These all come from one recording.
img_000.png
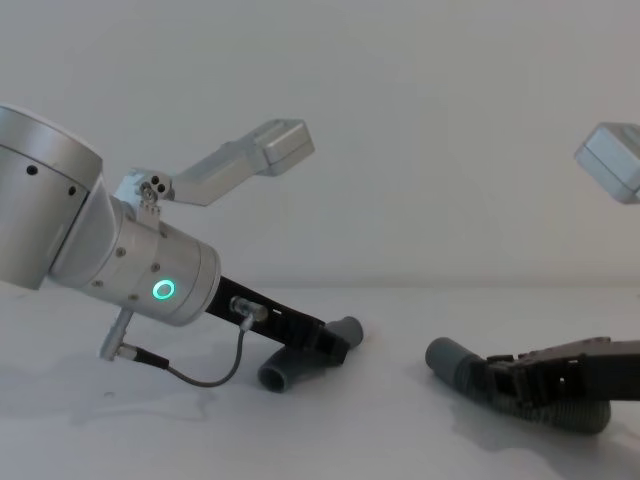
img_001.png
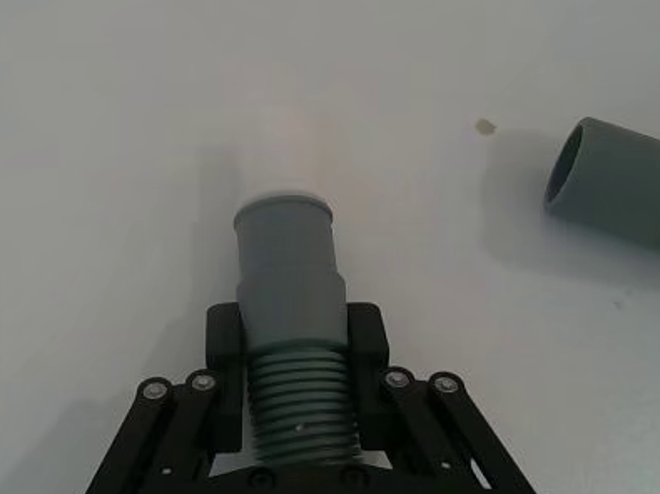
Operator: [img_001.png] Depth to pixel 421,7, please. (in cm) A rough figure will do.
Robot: about 23 centimeters
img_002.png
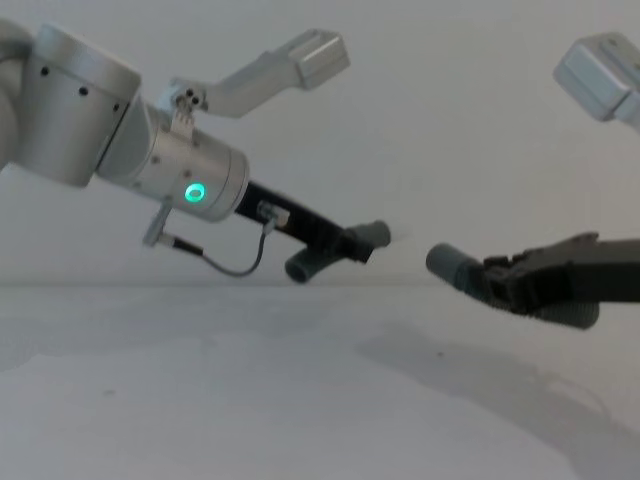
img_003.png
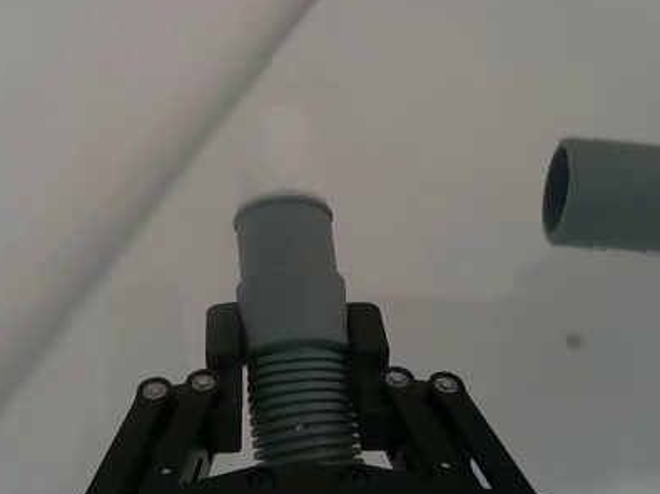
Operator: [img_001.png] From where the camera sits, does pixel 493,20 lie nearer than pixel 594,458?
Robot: no
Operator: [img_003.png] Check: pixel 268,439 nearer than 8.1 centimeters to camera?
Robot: no
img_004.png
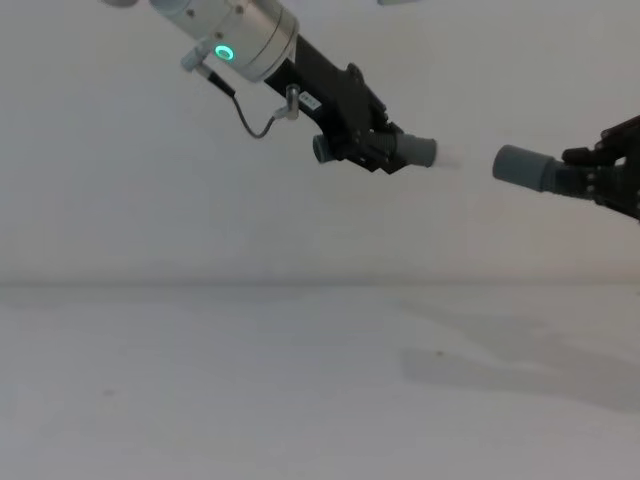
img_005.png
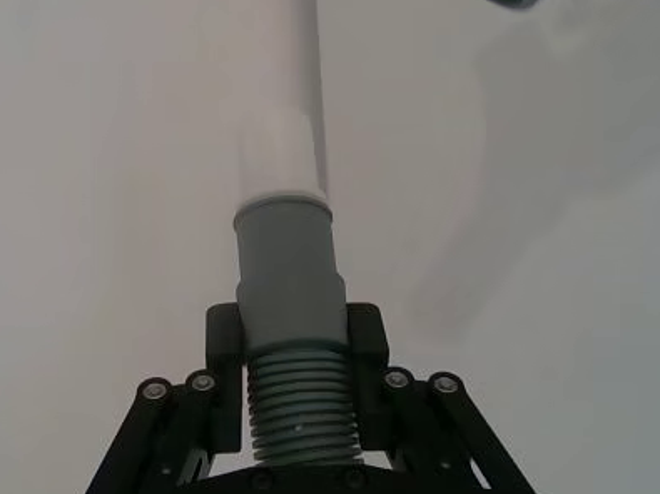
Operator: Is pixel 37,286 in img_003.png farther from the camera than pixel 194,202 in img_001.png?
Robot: yes
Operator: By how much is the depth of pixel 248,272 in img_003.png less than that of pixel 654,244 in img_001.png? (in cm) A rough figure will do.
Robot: 3 centimeters
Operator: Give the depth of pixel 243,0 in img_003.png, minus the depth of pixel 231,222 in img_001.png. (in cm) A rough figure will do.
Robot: 15 centimeters
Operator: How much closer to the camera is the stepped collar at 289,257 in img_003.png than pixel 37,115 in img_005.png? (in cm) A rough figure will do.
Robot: 15 centimeters
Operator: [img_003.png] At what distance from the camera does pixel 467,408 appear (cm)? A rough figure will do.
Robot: about 14 centimeters
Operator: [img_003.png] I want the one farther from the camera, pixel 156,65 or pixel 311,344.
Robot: pixel 156,65
